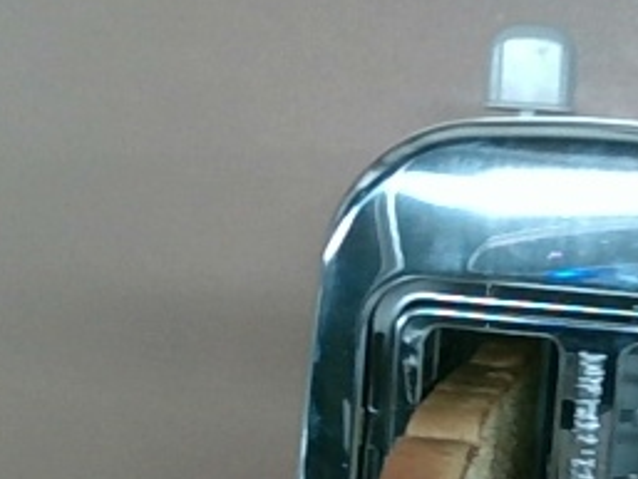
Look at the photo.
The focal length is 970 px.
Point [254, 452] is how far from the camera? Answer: approx. 46.1 cm
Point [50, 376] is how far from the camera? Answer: approx. 48.5 cm
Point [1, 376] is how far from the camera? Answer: approx. 49.2 cm
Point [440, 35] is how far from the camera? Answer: approx. 43.0 cm
